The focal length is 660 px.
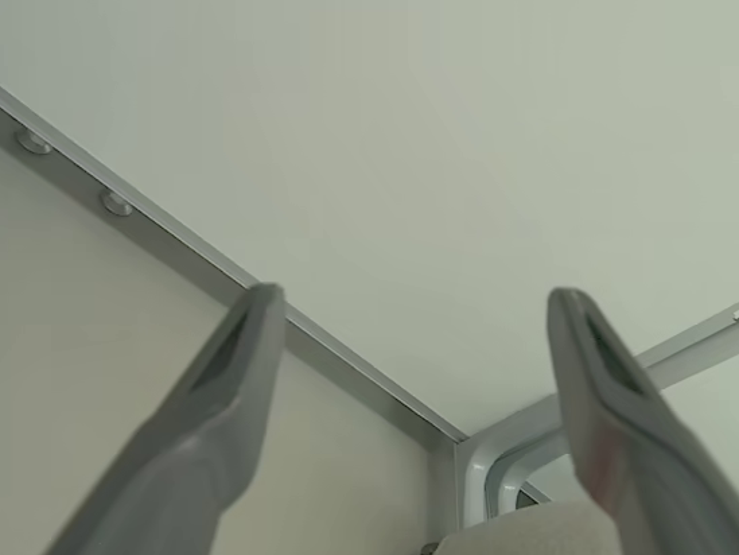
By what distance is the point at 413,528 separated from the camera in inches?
35.68

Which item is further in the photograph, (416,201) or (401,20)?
(416,201)

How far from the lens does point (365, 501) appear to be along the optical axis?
0.866 meters

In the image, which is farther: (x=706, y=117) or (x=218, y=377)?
(x=706, y=117)

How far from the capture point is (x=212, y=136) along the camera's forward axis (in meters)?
0.693

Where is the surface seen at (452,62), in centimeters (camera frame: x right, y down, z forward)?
(8.0, -20.3, 63.0)

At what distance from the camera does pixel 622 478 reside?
3.03 inches

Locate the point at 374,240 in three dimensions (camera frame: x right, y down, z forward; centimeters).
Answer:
(0.8, -4.2, 75.6)

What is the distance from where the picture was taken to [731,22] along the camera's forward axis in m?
0.585

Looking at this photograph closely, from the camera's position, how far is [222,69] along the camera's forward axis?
649mm

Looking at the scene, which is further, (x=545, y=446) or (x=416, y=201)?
(x=545, y=446)

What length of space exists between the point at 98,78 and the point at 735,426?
920 mm

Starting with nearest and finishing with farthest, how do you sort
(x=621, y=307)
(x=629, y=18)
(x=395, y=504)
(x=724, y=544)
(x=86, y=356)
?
1. (x=724, y=544)
2. (x=629, y=18)
3. (x=86, y=356)
4. (x=621, y=307)
5. (x=395, y=504)

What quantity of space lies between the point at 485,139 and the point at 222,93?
0.266 meters

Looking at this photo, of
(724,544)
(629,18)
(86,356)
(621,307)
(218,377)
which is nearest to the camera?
(724,544)

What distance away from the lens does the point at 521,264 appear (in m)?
0.761

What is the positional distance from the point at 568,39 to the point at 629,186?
0.175 m

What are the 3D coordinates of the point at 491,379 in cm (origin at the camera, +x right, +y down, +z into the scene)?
(16.7, 13.8, 87.3)

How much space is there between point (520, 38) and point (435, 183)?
0.168 meters

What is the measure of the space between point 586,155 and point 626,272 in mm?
165

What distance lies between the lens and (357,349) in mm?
859

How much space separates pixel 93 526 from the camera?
0.071 meters

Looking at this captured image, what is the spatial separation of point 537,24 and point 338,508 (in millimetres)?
602
